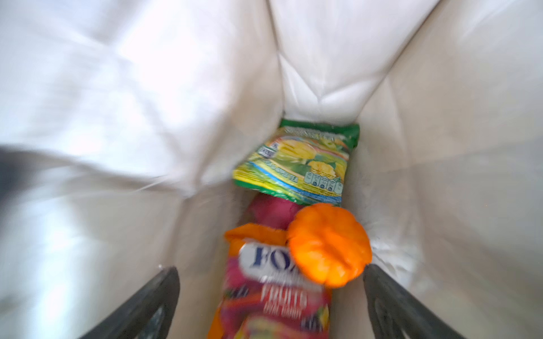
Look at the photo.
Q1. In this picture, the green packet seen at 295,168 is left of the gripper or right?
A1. Right, no doubt.

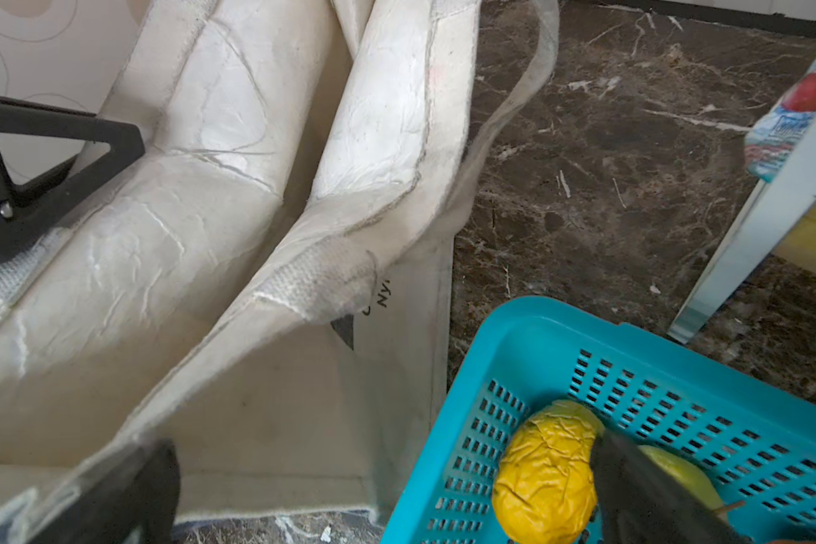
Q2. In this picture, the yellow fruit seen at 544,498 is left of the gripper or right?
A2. Right, no doubt.

